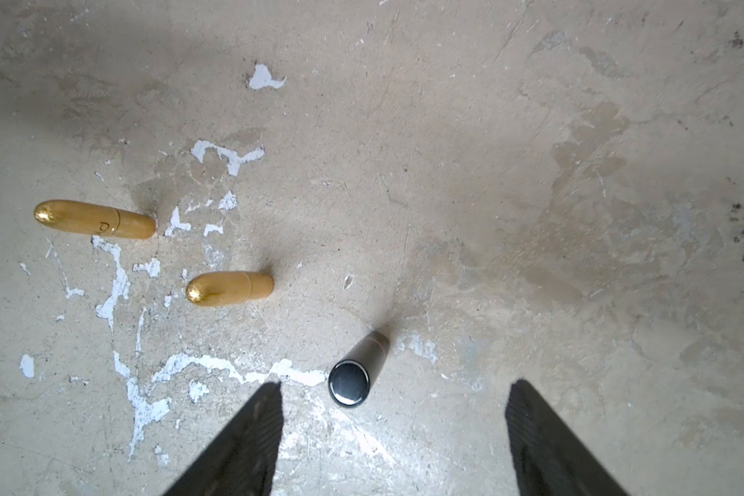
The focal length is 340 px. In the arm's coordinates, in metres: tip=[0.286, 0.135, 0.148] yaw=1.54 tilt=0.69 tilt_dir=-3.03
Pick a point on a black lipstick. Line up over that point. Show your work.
Black lipstick: at (357, 369)
Spot straight below the gripper: (417, 335)
Gap right in the picture: about -0.025 m
Gap up in the picture: about -0.005 m
Picture right, in the arm's axes = (cos(yaw), sin(yaw)) = (cos(1.54), sin(1.54)) = (0.031, 1.000)
Picture up, in the arm's axes = (-sin(yaw), cos(yaw)) = (-1.000, 0.031)
Move = gap right * picture right + gap up * picture up = -0.025 * (0.031, 1.000) + (-0.005) * (-1.000, 0.031) = (0.004, -0.025) m
Target = tip + move = (0.286, 0.135) + (0.004, -0.025) = (0.290, 0.110) m
Length of the move = sqrt(0.004^2 + (-0.025)^2) = 0.025 m
Lined up before the move (within 0.02 m)? 0.025 >= 0.02, so no
